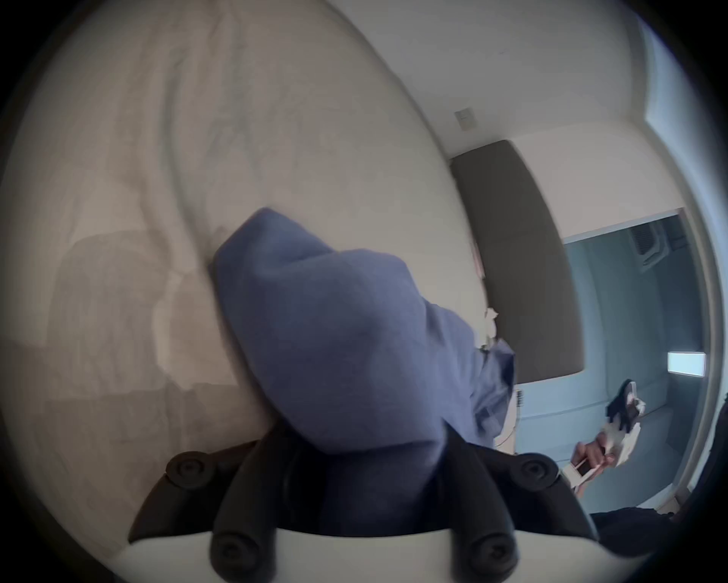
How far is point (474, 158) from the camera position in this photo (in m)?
1.16

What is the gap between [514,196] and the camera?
961 mm

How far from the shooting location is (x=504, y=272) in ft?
3.17

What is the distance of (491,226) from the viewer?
1.04 meters

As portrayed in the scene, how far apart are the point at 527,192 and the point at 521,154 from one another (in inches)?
11.98

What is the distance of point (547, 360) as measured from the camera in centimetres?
73.9

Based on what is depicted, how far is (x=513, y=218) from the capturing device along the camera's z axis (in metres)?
0.96

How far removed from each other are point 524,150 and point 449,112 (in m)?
0.54

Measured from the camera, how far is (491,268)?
1.02 meters

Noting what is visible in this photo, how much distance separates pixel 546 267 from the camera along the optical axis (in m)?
0.81

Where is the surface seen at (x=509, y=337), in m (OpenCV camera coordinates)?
(0.714, 0.219, 0.891)

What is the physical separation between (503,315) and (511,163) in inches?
37.27

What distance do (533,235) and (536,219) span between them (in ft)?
0.33

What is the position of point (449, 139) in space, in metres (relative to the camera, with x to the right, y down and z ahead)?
(0.581, -1.042, 1.153)

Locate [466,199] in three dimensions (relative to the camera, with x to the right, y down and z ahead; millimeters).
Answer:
(640, -580, 1172)

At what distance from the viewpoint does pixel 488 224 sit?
1.06m
